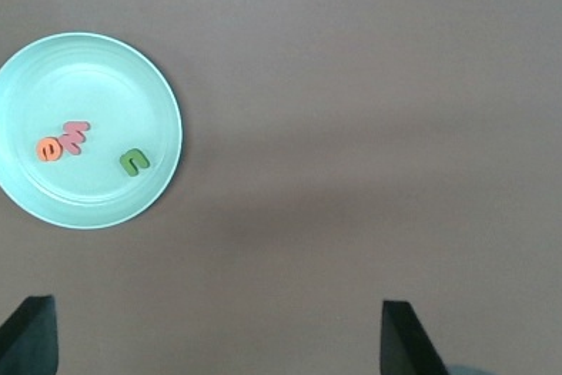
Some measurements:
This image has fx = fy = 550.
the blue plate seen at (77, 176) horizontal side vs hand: left
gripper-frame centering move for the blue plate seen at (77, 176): left 17.4 cm; down 5.5 cm
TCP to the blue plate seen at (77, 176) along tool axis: 40.4 cm
